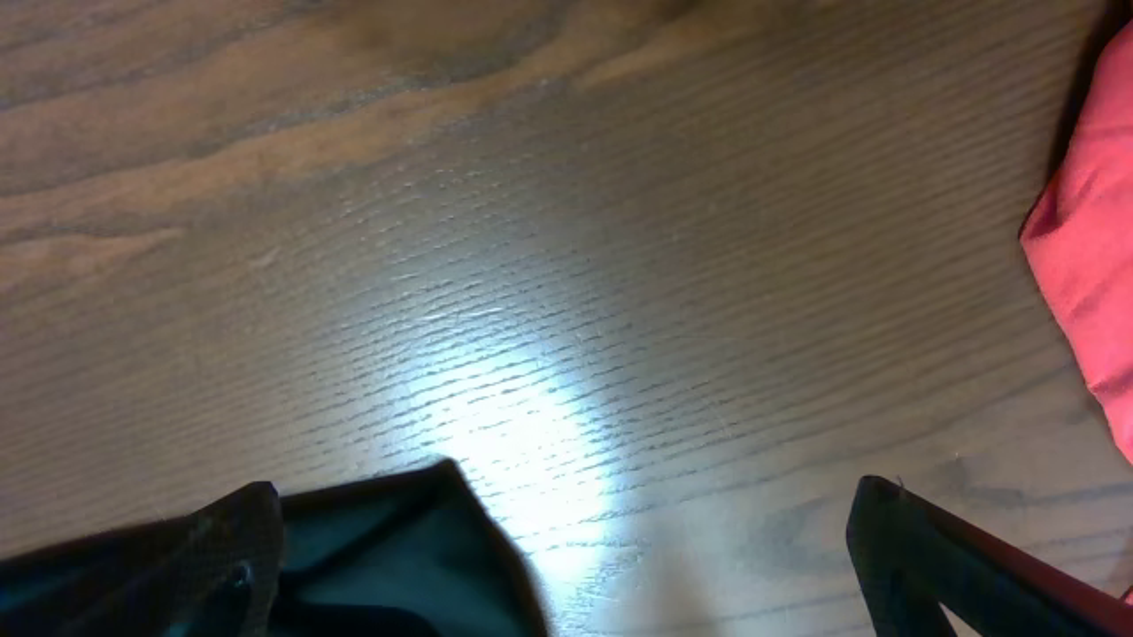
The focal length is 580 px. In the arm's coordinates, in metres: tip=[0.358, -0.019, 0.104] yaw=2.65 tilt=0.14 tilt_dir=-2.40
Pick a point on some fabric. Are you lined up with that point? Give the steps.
Fabric: pixel (1075, 237)
Going straight down, the gripper lands at: (548, 318)
Error right in the picture ≈ 0.181 m
Error up in the picture ≈ 0.030 m
Picture right, in the arm's axes = (cos(yaw), sin(yaw)) = (cos(2.65), sin(2.65)) = (-0.882, 0.472)
Picture up, in the arm's axes = (-sin(yaw), cos(yaw)) = (-0.472, -0.882)
Move = error right × picture right + error up × picture up = 0.181 × (-0.882, 0.472) + 0.030 × (-0.472, -0.882) = (-0.174, 0.059) m
Goal = tip + move = (0.358, -0.019) + (-0.174, 0.059) = (0.184, 0.040) m
Distance to move = √((-0.174)² + 0.059²) = 0.184 m
Lined up (within 0.02 m)? 0.184 ≥ 0.02, so no
